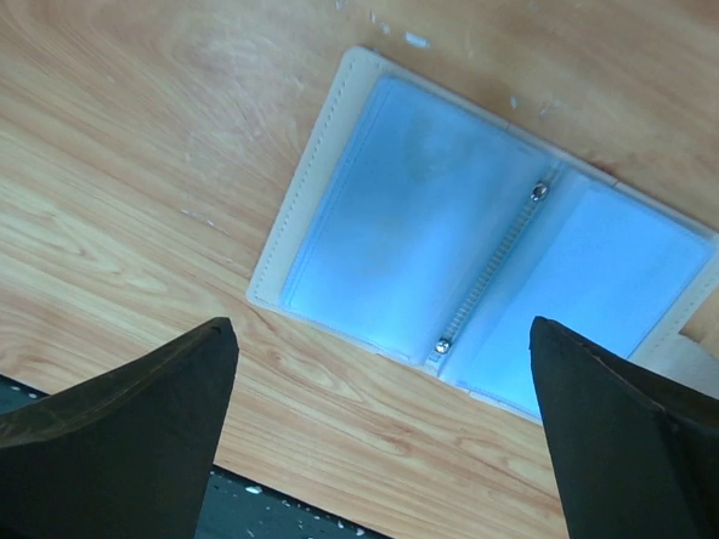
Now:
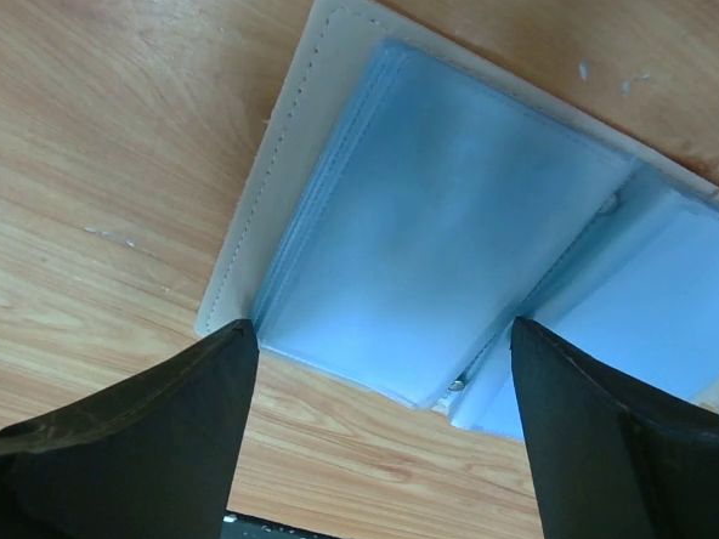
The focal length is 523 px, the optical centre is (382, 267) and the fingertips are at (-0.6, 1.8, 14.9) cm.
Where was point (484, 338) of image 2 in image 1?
[459, 304]
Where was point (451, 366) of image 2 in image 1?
[432, 325]
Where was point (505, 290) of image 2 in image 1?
[471, 262]
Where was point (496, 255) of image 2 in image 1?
[460, 230]
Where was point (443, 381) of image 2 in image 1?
[429, 341]
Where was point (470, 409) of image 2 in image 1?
[454, 370]
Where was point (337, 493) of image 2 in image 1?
[348, 466]
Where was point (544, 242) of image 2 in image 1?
[497, 219]
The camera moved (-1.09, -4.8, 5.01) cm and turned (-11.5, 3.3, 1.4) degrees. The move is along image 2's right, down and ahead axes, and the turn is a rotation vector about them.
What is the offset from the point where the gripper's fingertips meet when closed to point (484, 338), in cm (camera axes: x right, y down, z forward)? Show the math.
Same point in image 1: (459, 304)
Lens distortion: small
Without the rotation = (459, 304) rotated by (11.5, -3.3, -1.4) degrees = (428, 197)
Parallax in y = 197 - 338 = -141 px
Pixels from centre = 197 - 267 = -70 px
Depth = (focal length · move down - pixels from centre · move ahead) / parallax = (523 · (-4.8) - (-70) · 5.01) / (-141) = (-2510.4 - (-350.7)) / (-141) = -2159.7 / (-141) = 15.3 cm
Right of the camera = (x - centre x) · depth / focal length = (484 - 382) · 15.3 / 523 = 3.0 cm
Down from the camera = (y - centre y) · depth / focal length = (338 - 267) · 15.3 / 523 = 2.1 cm
Offset = (right, down, depth) - fingertips = (3.0, 2.1, 15.3) - (-0.6, 1.8, 14.9) = (3.6, 0.3, 0.4) cm
Between the fingers? maybe
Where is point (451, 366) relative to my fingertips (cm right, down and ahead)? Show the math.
Same point in image 1: (432, 325)
Lens distortion: small
Without the rotation = (432, 325) rotated by (11.5, -3.3, -1.4) degrees = (402, 219)
Parallax in y = 219 - 366 = -147 px
Pixels from centre = 219 - 267 = -48 px
Depth = (focal length · move down - pixels from centre · move ahead) / parallax = (523 · (-4.8) - (-48) · 5.01) / (-147) = (-2510.4 - (-240.48)) / (-147) = -2269.92 / (-147) = 15.4 cm
Right of the camera = (x - centre x) · depth / focal length = (451 - 382) · 15.4 / 523 = 2.0 cm
Down from the camera = (y - centre y) · depth / focal length = (366 - 267) · 15.4 / 523 = 2.9 cm
Offset = (right, down, depth) - fingertips = (2.0, 2.9, 15.4) - (-0.6, 1.8, 14.9) = (2.6, 1.1, 0.5) cm
Between the fingers? maybe
